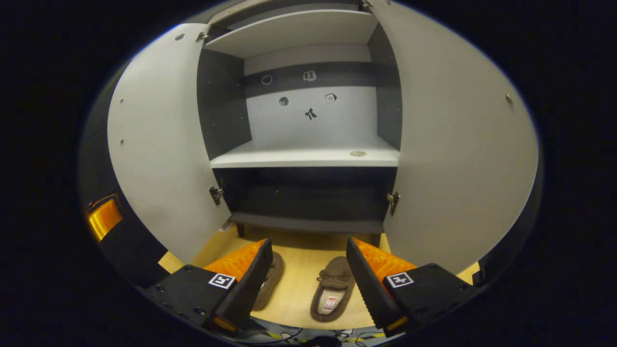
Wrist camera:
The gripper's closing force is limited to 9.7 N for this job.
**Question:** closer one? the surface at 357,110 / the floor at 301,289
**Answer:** The floor at 301,289

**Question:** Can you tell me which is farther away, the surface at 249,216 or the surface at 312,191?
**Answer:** The surface at 312,191

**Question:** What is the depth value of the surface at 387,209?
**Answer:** About 0.357 m

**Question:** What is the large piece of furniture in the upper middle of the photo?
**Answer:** It is a cabinet with shelves inside.

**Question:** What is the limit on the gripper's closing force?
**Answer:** 9.7 N

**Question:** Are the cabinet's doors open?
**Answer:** Yes, they are open.

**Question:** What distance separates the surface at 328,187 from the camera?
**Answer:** About 0.547 m

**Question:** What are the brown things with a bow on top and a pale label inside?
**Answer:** Moccasin-style shoes or slippers

